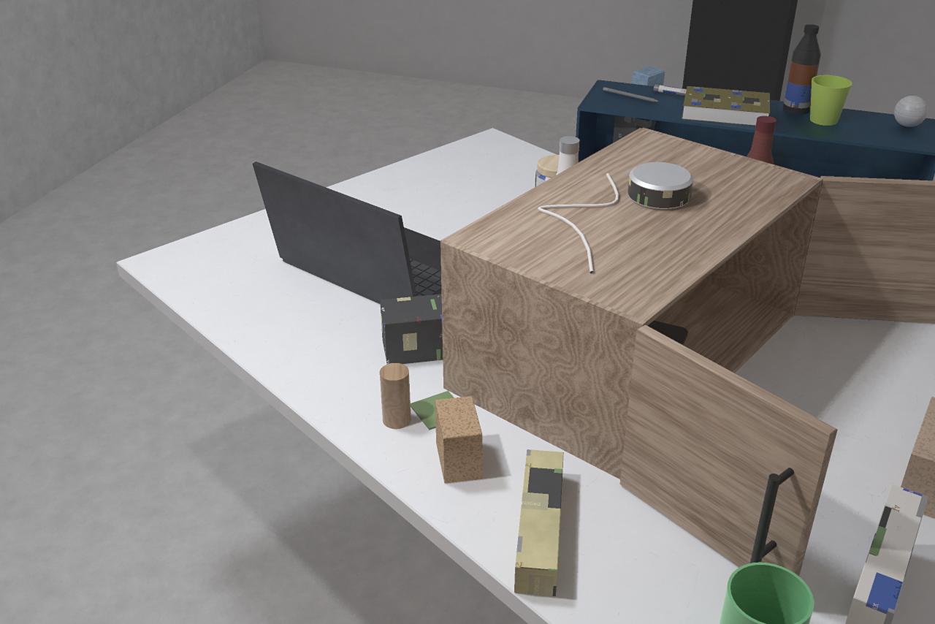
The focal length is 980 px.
Q1. Which one's further back, the cylinder at (395,395) or the laptop at (348,239)?
A1. The laptop, I'd say.

Q2. Depth to the spot at (585,150), please. Roughly is fine.
A2. I'd say 2.4 meters.

Q3. I'm checking: the spot at (549,363) further than 2 meters from the camera?
A3. No

Q4. Looking at this photo, would you say the box at (459,439) is nearer to the camera than the spot at (394,21)?
A4. Yes

Q5. Distance of the spot at (286,220) from the lens? Roughly is fine.
A5. It's roughly 1.6 meters from the lens.

